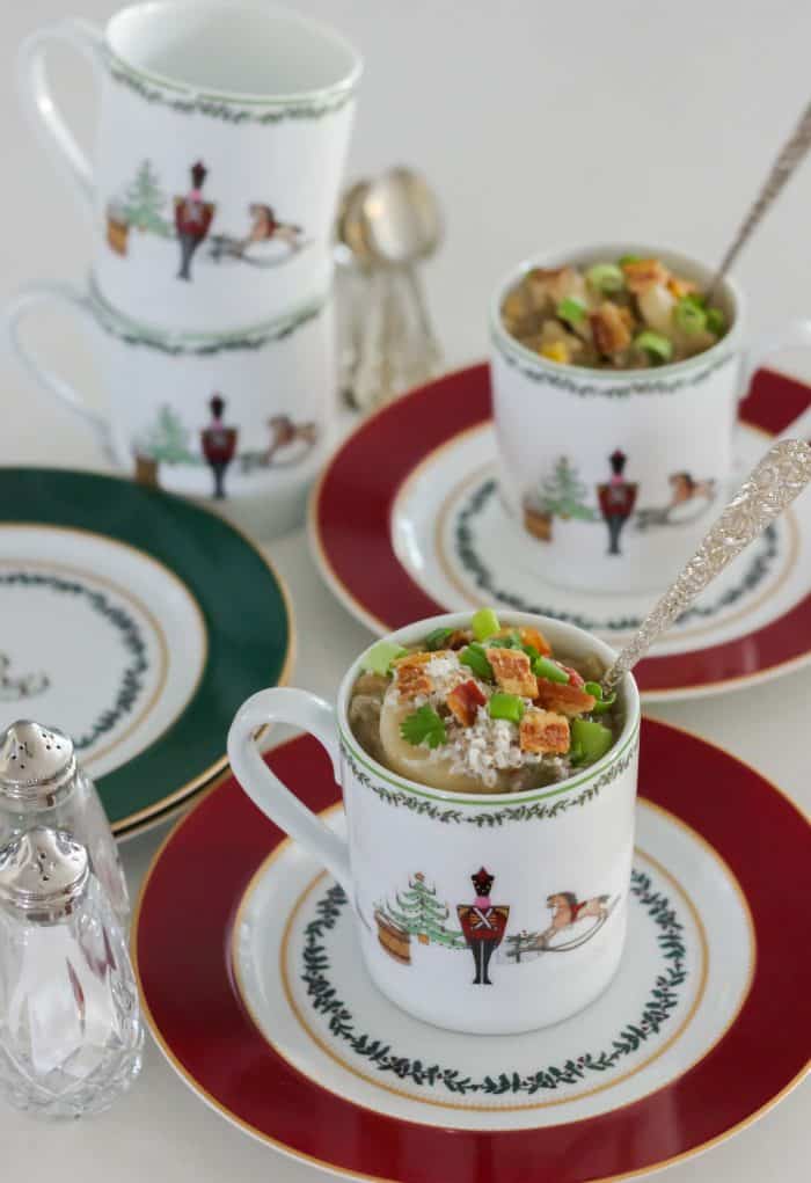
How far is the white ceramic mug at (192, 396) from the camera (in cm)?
88.4
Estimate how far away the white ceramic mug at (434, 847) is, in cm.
68.2
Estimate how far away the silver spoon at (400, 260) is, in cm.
99.0
